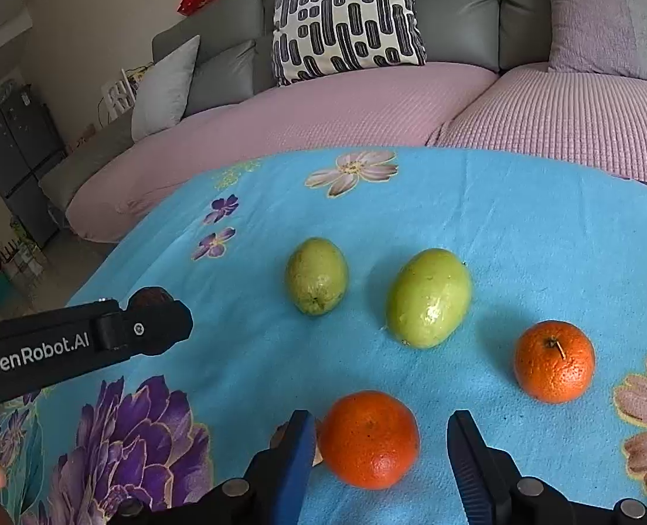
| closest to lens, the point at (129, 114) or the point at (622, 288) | the point at (622, 288) |
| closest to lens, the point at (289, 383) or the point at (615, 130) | the point at (289, 383) |
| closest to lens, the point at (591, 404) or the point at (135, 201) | the point at (591, 404) |
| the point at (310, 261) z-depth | 0.200 metres |
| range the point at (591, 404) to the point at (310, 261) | 0.158 metres |
